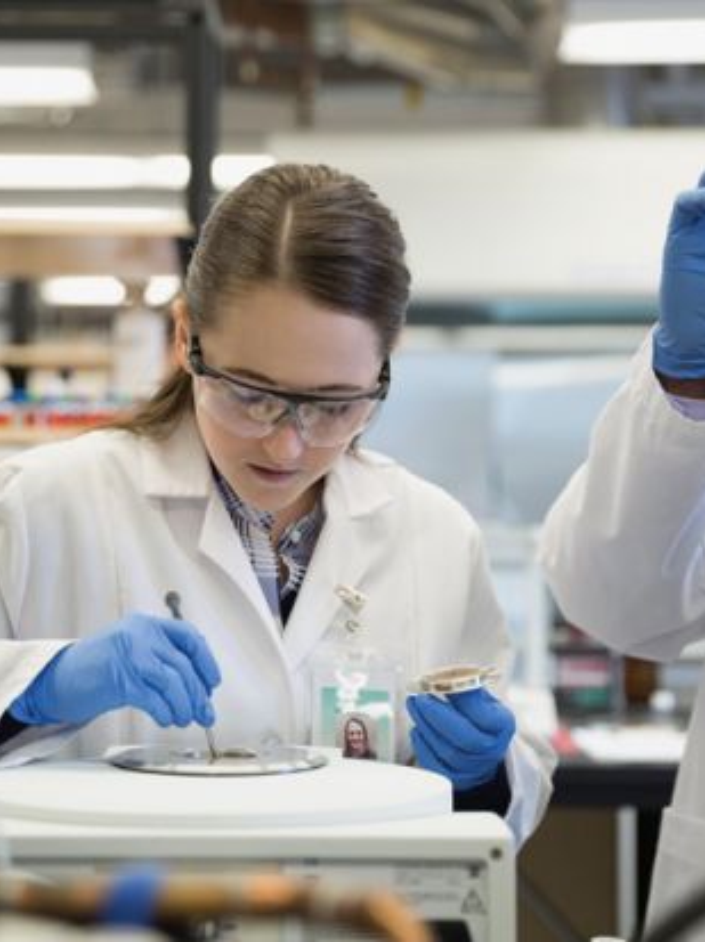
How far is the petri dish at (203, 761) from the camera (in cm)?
140.0
